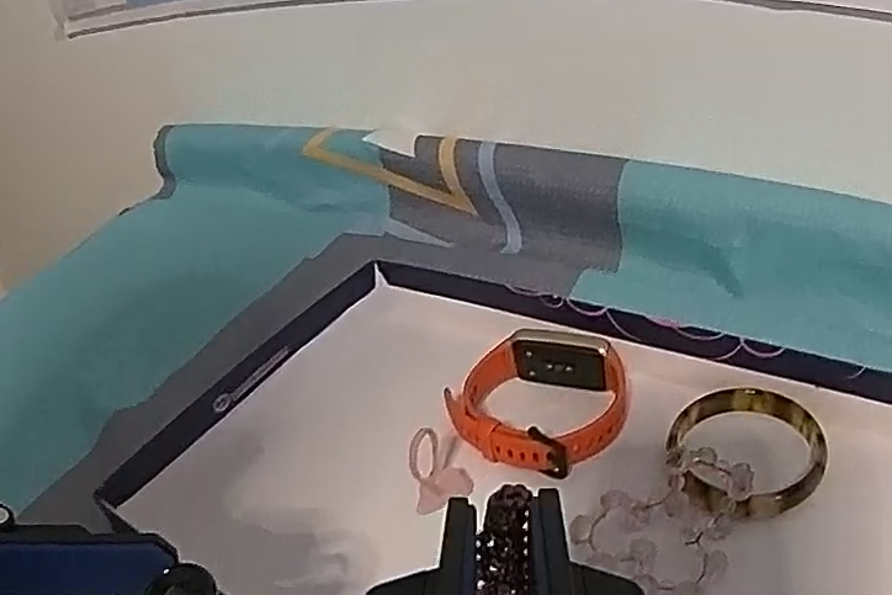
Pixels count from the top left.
How much is the width of the orange watch? No need to be exact. Reply in plain English.
Edge to edge, the orange watch spans 7 centimetres.

Find the distance between the orange watch and the camera. No need to be exact. Reply in plain English.
Seen from the camera, the orange watch lies at a depth of 32 centimetres.

